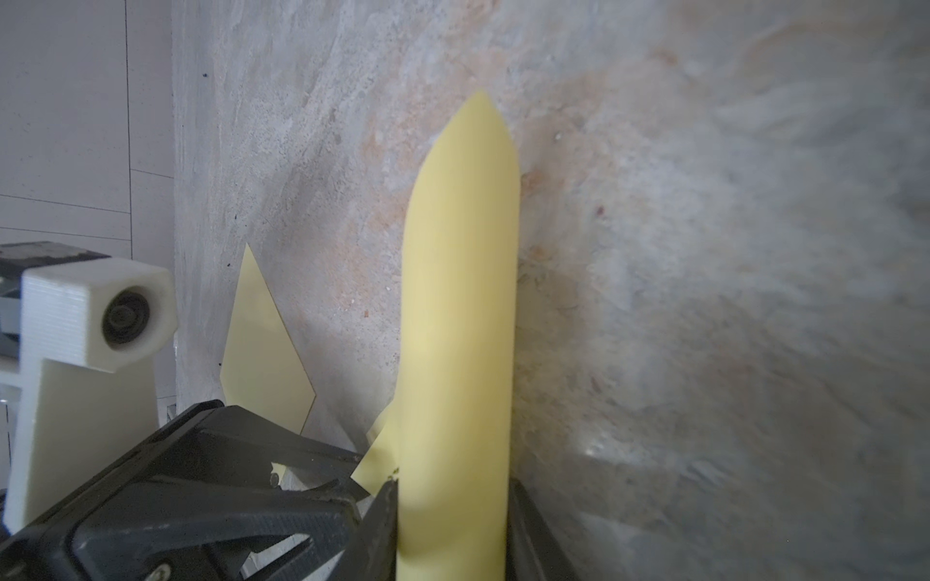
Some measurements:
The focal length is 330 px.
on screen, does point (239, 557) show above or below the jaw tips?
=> below
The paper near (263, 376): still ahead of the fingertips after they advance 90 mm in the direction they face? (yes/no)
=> yes
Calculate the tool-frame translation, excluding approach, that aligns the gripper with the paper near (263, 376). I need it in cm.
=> 13.9 to the left; 6.1 down
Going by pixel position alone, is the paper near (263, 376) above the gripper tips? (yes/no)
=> yes
